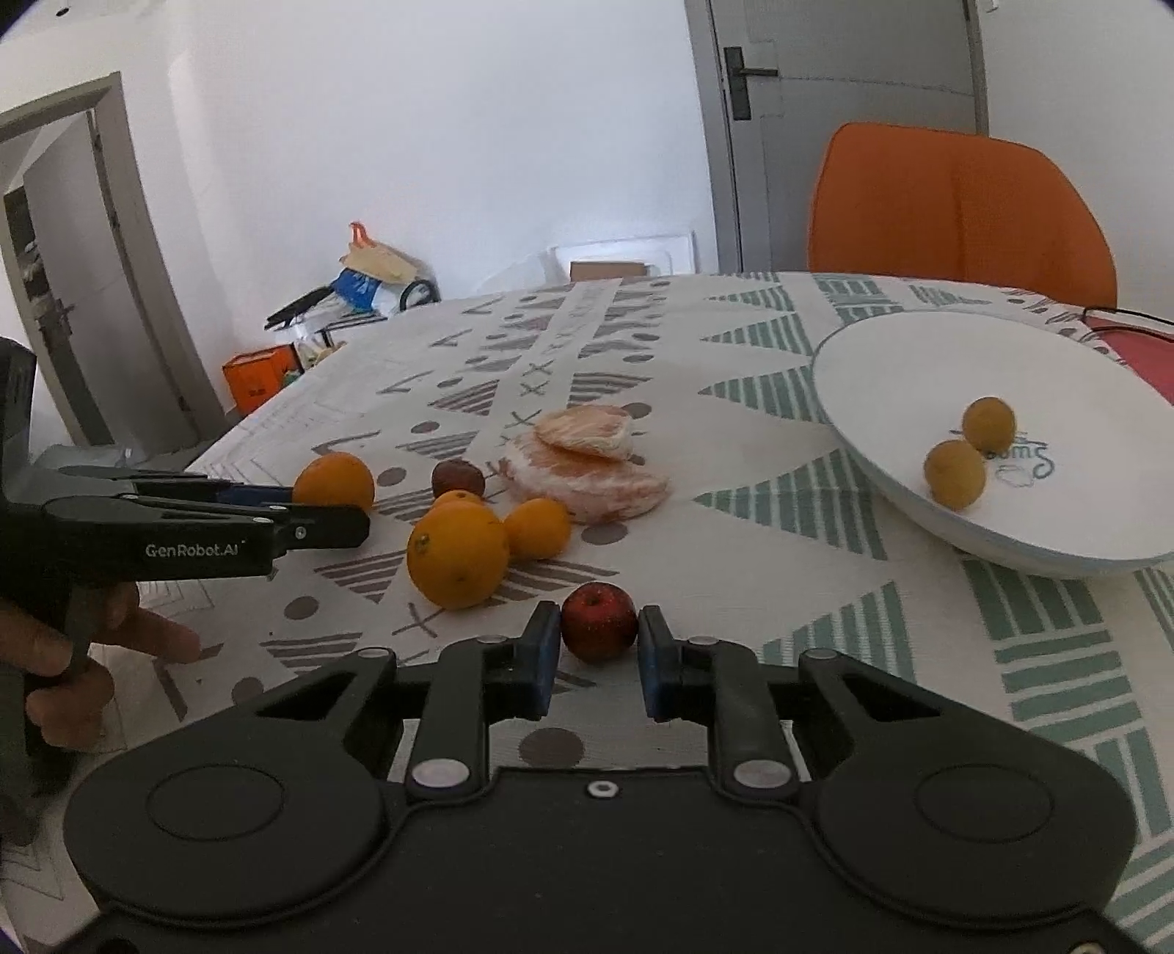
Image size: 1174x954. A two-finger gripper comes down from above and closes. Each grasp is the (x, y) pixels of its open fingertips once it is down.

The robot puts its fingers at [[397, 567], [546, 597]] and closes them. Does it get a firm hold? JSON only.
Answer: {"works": true}

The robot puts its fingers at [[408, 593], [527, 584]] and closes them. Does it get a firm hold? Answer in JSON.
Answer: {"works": true}

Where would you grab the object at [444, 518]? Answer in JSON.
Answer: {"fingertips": [[400, 557], [552, 599]]}

